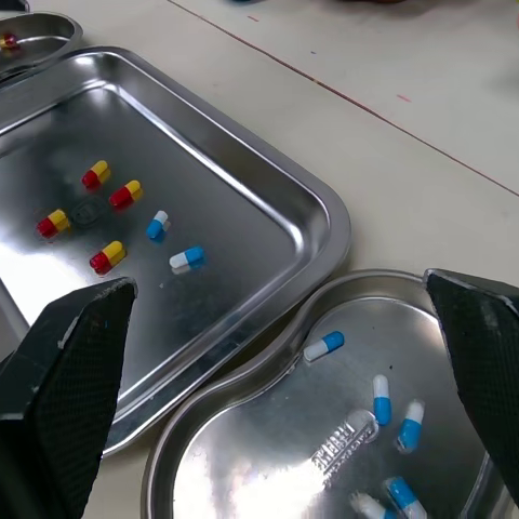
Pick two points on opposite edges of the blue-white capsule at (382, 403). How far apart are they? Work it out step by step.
Actual size ≈ 2.3 cm
Endpoints: (382, 375), (382, 425)
Size in the image = 425 − 375 = 50 px
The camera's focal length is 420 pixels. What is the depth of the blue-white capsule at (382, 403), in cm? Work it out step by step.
Distance from the camera = focal length × actual size / size in the image = 420 × 2.3 / 50 = 19.3 cm
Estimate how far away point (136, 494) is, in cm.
18.4
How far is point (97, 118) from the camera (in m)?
0.346
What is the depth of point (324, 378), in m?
0.207
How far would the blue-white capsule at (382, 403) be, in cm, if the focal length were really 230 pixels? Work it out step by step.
Distance from the camera = focal length × actual size / size in the image = 230 × 2.3 / 50 = 10.6 cm
